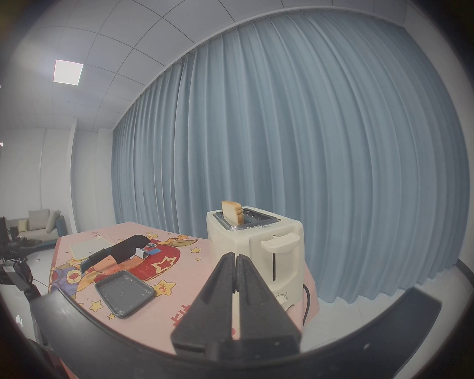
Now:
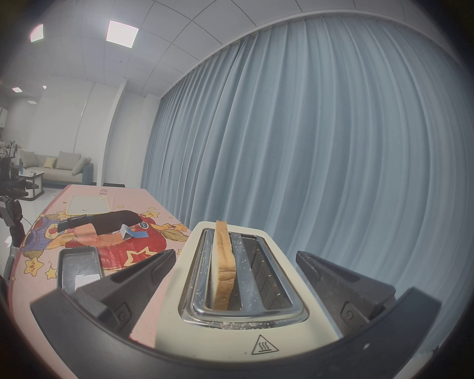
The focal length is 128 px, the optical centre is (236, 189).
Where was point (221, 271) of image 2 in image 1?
[236, 210]
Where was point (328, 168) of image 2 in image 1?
[282, 154]
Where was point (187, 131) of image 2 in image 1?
[150, 156]
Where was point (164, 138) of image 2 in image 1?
[128, 169]
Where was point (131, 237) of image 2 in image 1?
[148, 255]
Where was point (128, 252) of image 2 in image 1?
[154, 264]
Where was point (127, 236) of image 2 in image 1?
[145, 255]
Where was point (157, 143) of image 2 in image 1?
[122, 176]
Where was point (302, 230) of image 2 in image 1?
[278, 208]
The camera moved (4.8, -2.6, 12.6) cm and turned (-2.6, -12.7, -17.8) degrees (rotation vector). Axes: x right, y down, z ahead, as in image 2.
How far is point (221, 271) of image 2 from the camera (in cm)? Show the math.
Match in image 1: (236, 210)
Lens distortion: too large to triangulate
Depth: about 8.2 cm
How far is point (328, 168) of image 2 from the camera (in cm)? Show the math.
Match in image 1: (282, 154)
Lens distortion: too large to triangulate
Depth: about 55.2 cm
